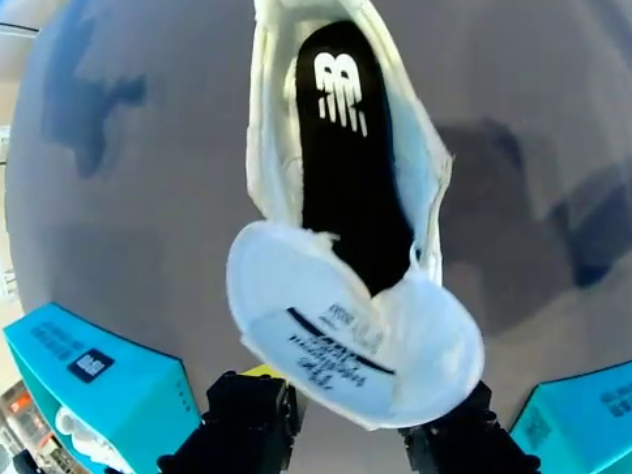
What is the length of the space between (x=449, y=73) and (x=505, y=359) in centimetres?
26.9

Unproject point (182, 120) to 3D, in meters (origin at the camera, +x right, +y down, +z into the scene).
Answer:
(-0.127, -0.107, 0.219)

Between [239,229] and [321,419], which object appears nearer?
[239,229]

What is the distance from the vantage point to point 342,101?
0.154m

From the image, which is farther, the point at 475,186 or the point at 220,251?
the point at 220,251

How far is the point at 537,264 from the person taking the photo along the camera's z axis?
185 mm

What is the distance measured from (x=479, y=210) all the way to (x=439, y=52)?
0.135 metres

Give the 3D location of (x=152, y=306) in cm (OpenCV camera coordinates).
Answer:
(-18.5, 7.4, 26.3)

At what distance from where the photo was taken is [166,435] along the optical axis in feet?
0.694

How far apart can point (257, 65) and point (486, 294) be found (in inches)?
9.25

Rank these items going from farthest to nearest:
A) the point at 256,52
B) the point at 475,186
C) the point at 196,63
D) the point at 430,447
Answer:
1. the point at 196,63
2. the point at 475,186
3. the point at 256,52
4. the point at 430,447

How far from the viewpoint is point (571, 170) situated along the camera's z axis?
163 mm

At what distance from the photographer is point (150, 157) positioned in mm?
231

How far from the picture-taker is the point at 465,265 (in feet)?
0.651

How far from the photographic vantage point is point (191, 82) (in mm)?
211

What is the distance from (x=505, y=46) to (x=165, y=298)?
40.9 centimetres

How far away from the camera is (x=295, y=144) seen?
0.572ft
